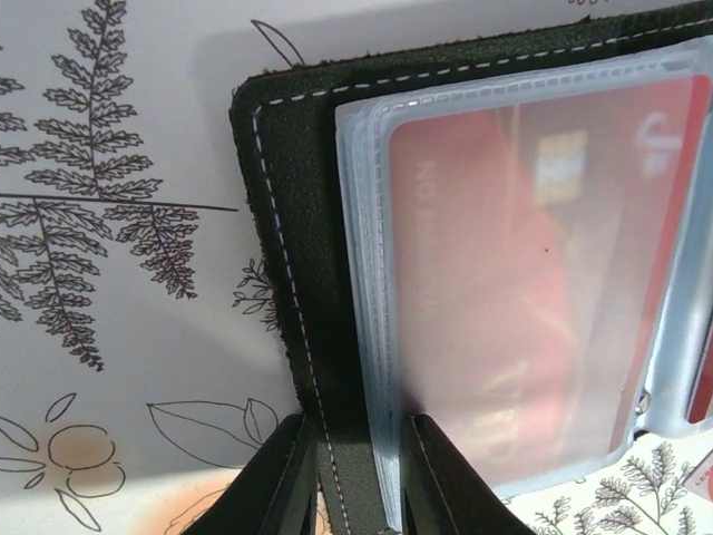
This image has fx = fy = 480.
Tell me if pixel <621, 26> is nearer to the camera than 6 cm. Yes or no?
Answer:
No.
Where along the depth axis is pixel <457, 51>, counting from the camera? A rough figure will do.
Answer:
7 cm.
Estimate the camera's range to pixel <506, 458>. A rough figure will do.
Answer:
11 cm.
What is the depth value of pixel <509, 194>? A rough figure will do.
Answer:
8 cm.
In this photo, does pixel <632, 332> lie less than 5 cm from the point the shot was taken from? Yes or no?
Answer:
No.
Distance, pixel <632, 332> to pixel <457, 51>? A rough figure will do.
Answer:
7 cm.
From the camera's point of view, which is nearer: pixel <618, 352> or pixel <617, 60>?
Answer:
Pixel <617, 60>.
how far is pixel <618, 352> from pixel <506, 458> in real life
A rough figure will do.
Answer:
3 cm.
